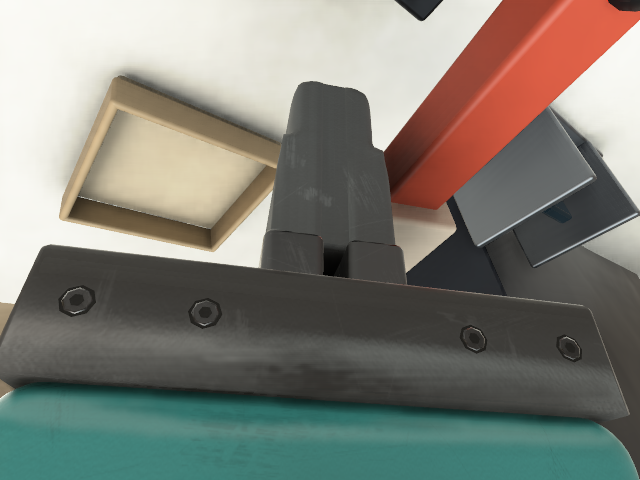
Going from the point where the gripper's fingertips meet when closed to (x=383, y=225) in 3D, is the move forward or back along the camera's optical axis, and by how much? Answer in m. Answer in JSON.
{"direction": "back", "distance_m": 0.040}

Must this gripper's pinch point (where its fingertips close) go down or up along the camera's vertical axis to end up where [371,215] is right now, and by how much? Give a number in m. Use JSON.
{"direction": "down", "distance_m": 0.026}

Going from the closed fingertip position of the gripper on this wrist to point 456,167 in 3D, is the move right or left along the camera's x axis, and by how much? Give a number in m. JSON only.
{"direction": "right", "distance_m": 0.039}

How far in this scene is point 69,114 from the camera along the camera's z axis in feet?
0.64

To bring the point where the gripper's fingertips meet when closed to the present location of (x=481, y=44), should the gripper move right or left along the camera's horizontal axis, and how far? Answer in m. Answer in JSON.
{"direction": "right", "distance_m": 0.038}

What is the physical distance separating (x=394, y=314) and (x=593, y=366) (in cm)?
3.5

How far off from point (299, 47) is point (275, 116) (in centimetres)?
4.0

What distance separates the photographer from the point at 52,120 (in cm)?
19.7

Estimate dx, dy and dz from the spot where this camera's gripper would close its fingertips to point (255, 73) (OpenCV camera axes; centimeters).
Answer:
(-3.0, -4.6, 6.7)

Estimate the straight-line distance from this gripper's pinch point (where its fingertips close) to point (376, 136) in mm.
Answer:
124

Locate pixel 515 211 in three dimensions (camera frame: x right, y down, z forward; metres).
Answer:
(0.105, -0.015, 0.226)

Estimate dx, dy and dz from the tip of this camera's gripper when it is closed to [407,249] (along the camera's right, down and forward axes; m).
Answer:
(0.029, 0.034, 0.014)

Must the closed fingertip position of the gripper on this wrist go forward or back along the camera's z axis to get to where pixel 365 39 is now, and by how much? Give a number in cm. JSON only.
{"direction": "forward", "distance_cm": 6.3}

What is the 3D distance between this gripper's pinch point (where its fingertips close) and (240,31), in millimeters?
82

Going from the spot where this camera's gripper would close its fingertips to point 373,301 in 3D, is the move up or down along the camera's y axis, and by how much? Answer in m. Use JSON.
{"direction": "down", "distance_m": 0.041}

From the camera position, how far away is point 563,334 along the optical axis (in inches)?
2.90

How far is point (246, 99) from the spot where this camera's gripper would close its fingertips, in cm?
9.4

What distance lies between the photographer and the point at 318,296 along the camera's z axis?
68mm

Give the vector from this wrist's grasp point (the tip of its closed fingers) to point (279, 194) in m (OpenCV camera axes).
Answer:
(-0.008, 0.022, -0.041)

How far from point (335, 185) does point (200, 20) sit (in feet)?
0.40
